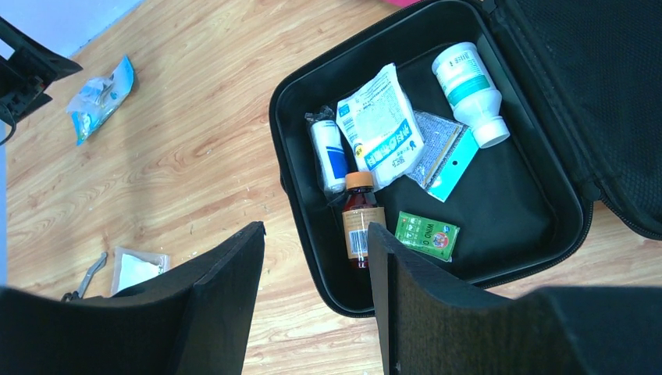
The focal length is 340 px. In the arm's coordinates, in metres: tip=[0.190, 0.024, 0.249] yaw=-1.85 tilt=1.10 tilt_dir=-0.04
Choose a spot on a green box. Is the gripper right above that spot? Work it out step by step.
Green box: pixel (428, 236)
Spot straight below the gripper: (414, 240)
Gap right in the picture ≈ 0.020 m
Gap up in the picture ≈ 0.004 m
Picture right, in the arm's axes = (cos(yaw), sin(yaw)) = (cos(-1.85), sin(-1.85)) = (-0.276, -0.961)
Picture up, in the arm's axes = (-sin(yaw), cos(yaw)) = (0.961, -0.276)
Move = gap right * picture right + gap up * picture up = 0.020 * (-0.276, -0.961) + 0.004 * (0.961, -0.276) = (-0.002, -0.020) m
New position = tip + move = (0.190, 0.024) + (-0.002, -0.020) = (0.188, 0.004) m
Distance to move = sqrt((-0.002)^2 + (-0.020)^2) = 0.02010 m
Lined up (within 0.02 m)? 0.02010 >= 0.02, so no
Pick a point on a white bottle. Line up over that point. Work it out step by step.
White bottle: pixel (472, 94)
Spot straight below the gripper: (414, 240)
Gap right in the picture ≈ 0.069 m
Gap up in the picture ≈ 0.132 m
Picture right, in the arm's axes = (cos(yaw), sin(yaw)) = (cos(-1.85), sin(-1.85)) = (-0.276, -0.961)
Picture up, in the arm's axes = (-sin(yaw), cos(yaw)) = (0.961, -0.276)
Move = gap right * picture right + gap up * picture up = 0.069 * (-0.276, -0.961) + 0.132 * (0.961, -0.276) = (0.108, -0.103) m
New position = tip + move = (0.190, 0.024) + (0.108, -0.103) = (0.298, -0.079) m
Distance to move = sqrt(0.108^2 + (-0.103)^2) = 0.149 m
Lined up before moving (within 0.02 m)? 0.149 >= 0.02, so no
